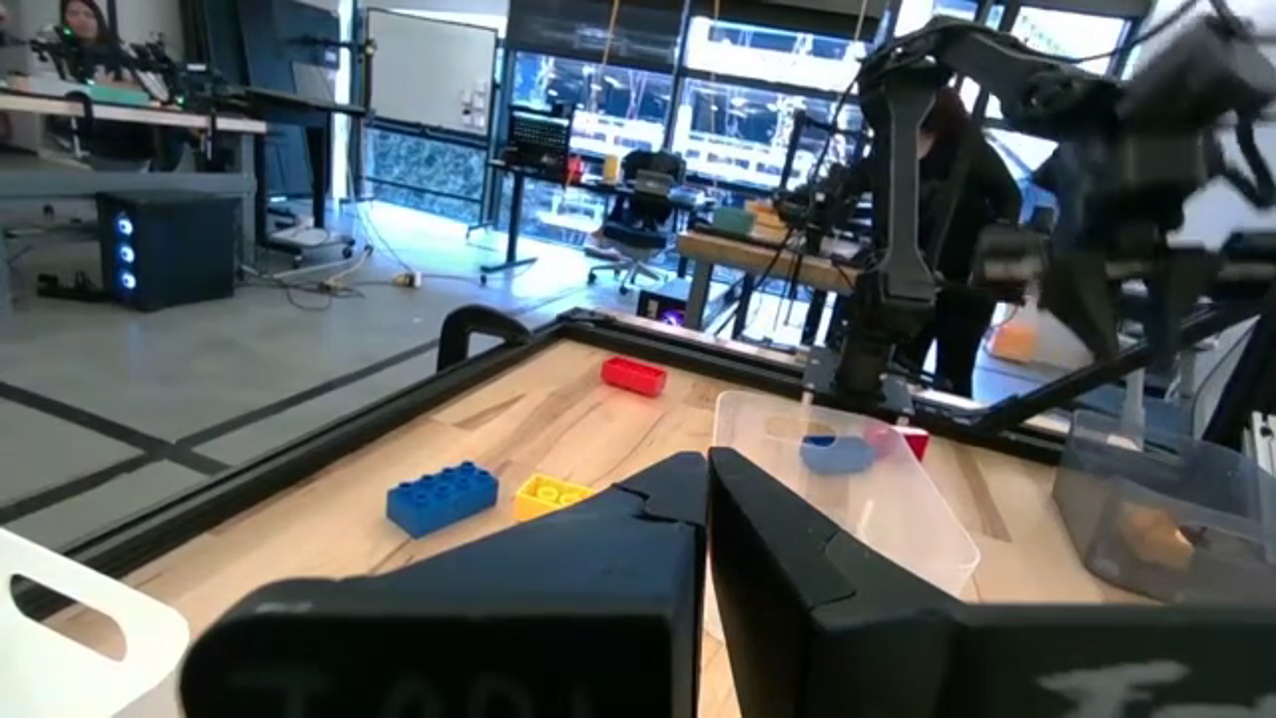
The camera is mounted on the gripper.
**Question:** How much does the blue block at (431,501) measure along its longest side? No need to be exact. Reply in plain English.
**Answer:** It comes to about 7 cm.

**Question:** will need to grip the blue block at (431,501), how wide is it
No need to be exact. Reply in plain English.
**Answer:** It's about 3 cm across.

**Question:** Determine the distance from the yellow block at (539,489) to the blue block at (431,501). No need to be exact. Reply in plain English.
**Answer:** ~7 cm

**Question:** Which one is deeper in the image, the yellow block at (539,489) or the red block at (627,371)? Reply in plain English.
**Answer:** The red block, it's more distant.

